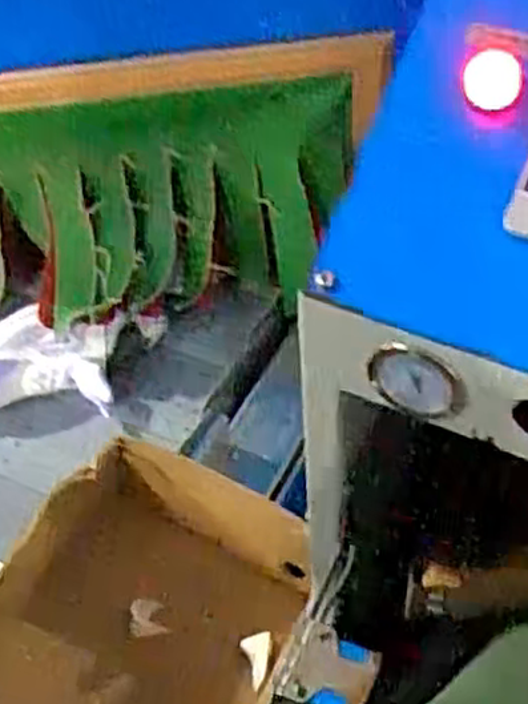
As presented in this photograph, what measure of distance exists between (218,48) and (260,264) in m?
0.264

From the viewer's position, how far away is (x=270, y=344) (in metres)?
1.164

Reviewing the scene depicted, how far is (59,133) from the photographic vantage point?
1.072 metres

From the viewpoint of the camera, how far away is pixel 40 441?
3.597 feet

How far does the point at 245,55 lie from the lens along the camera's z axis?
0.974m

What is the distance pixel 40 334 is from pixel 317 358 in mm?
653

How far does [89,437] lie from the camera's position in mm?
1093

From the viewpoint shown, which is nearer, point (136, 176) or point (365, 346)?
point (365, 346)

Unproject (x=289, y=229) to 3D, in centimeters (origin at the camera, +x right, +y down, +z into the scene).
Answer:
(3.0, -14.5, 112.5)

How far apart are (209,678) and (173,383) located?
1.285ft

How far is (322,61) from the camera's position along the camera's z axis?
985mm

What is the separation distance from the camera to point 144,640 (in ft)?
2.907

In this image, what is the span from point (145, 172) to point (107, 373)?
0.784 ft

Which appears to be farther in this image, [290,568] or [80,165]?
[80,165]

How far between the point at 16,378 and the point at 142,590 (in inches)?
13.25

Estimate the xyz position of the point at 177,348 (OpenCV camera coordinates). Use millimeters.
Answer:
(-106, -4, 1152)

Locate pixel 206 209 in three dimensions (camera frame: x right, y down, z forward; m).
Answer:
(-0.068, -0.169, 1.129)

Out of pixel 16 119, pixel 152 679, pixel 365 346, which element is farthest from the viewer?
pixel 16 119

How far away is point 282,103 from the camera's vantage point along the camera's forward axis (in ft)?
3.378

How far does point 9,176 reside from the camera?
42.05 inches

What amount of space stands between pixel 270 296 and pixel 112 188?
22.6 centimetres

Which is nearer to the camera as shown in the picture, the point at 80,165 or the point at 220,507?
the point at 220,507

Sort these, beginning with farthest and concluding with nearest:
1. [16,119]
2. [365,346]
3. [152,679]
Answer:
[16,119] → [152,679] → [365,346]
